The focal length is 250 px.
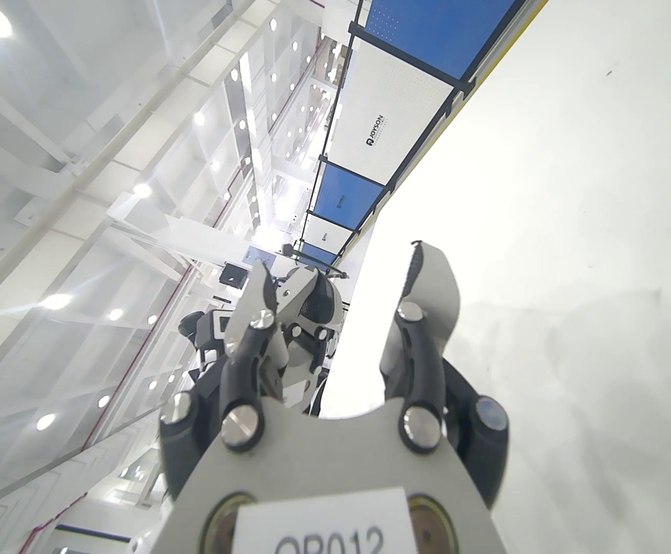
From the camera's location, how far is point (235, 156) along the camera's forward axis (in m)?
7.06

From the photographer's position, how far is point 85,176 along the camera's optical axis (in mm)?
4311

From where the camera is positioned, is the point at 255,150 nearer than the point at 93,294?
No

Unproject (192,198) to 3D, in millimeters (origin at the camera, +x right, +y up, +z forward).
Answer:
(-4126, 1892, 6550)

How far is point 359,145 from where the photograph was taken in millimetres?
2723

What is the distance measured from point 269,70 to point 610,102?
348.85 inches

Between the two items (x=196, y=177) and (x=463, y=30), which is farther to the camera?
(x=196, y=177)

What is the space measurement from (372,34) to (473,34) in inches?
28.90

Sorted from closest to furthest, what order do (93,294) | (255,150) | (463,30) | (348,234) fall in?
1. (463,30)
2. (348,234)
3. (93,294)
4. (255,150)

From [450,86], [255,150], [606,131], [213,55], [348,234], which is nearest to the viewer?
[606,131]

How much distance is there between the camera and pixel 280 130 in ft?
24.34

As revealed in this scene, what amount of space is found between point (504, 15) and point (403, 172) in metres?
1.48

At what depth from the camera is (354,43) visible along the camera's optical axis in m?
1.93

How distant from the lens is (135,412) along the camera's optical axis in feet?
21.11

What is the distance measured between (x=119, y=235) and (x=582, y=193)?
688.8 centimetres

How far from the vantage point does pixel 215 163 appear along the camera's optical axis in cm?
686.0

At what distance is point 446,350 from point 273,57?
897.3 centimetres

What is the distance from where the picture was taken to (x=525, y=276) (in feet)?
0.60

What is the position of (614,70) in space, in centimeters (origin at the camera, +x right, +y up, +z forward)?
(20.2, 14.4, 17.1)

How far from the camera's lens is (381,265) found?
1.744 feet

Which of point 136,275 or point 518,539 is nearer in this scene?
point 518,539

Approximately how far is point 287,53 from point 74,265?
7.82 meters

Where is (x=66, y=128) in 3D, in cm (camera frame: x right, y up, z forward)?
(-481.0, 241.2, 403.9)
